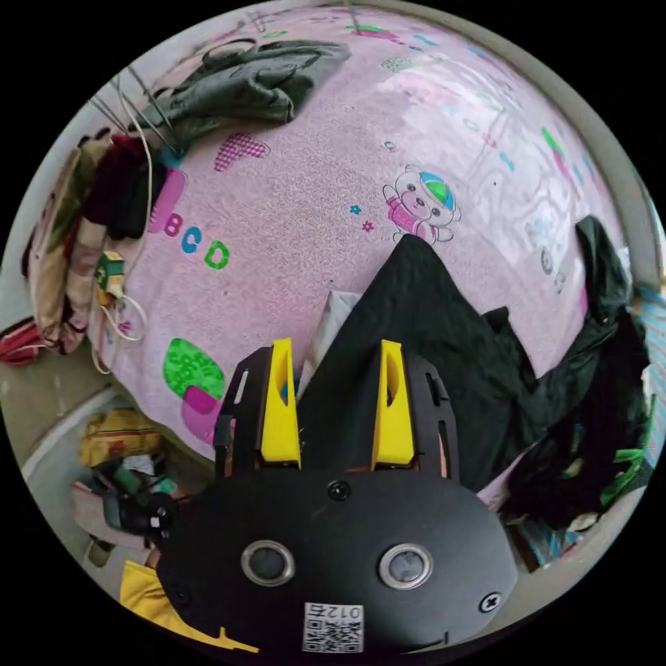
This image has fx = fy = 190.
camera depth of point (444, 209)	7.7 in
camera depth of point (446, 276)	7.5 in
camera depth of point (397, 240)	8.3 in
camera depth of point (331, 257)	8.6 in
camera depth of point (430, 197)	7.6 in
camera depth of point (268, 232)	8.2 in
